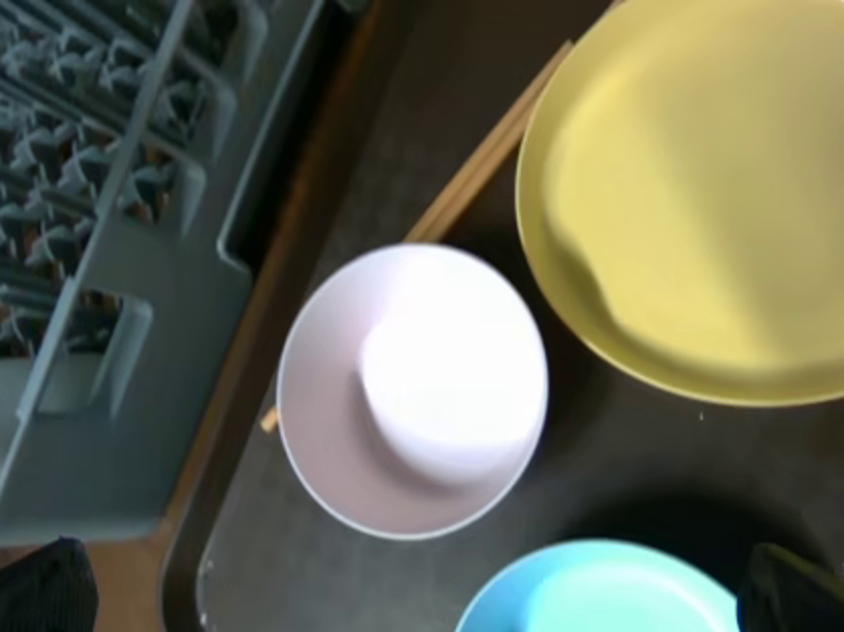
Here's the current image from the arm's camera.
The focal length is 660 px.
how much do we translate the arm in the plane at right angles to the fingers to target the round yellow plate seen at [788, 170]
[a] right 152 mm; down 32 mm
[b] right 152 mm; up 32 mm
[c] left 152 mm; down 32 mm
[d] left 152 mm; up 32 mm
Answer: b
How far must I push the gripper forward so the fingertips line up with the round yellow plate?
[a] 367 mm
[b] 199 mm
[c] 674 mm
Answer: b
